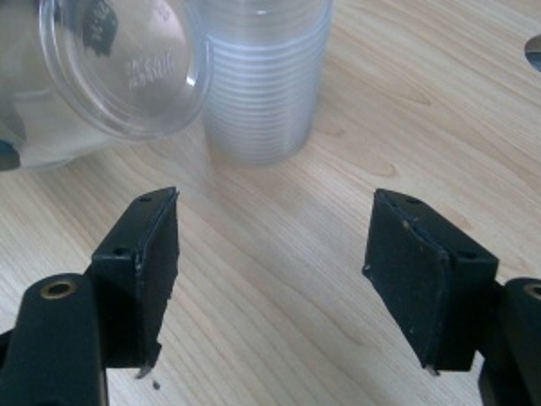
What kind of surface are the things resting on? A light wood-grain tabletop
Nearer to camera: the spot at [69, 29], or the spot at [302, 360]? It's the spot at [69, 29].
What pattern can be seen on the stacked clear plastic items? Horizontal ridges or rings
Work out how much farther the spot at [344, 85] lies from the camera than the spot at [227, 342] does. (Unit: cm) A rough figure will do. 8cm more distance.
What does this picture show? An open black gripper is over a light wooden surface, with a clear plastic container lying on its side and a stack of clear plastic cups behind it.
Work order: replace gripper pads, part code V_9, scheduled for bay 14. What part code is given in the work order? V_9
